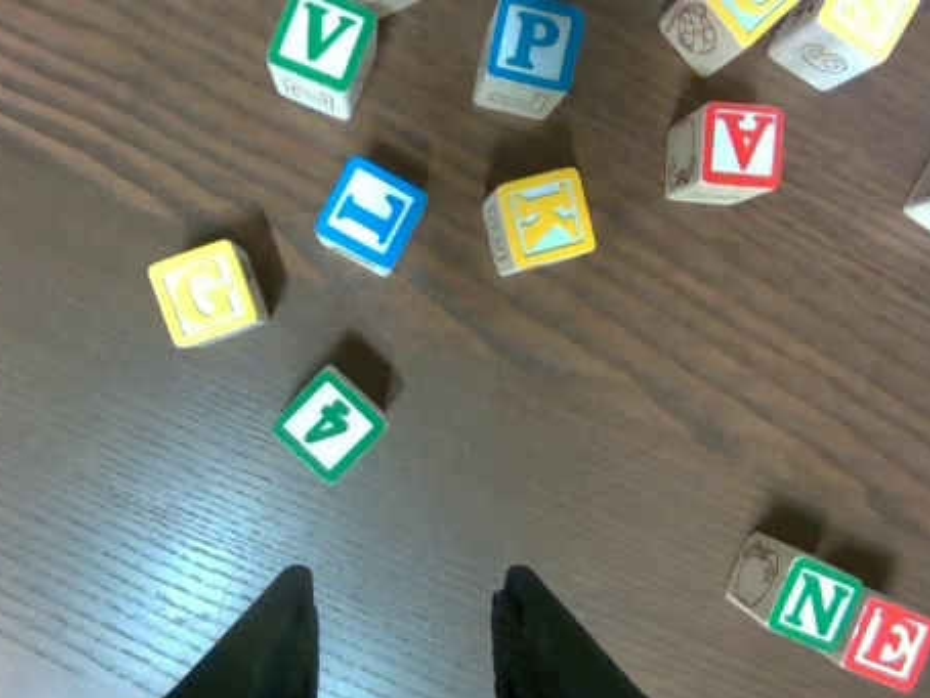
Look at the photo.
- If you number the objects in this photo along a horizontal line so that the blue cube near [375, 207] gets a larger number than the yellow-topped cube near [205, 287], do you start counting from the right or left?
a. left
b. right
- a
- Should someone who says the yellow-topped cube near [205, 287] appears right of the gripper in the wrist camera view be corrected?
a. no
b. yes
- b
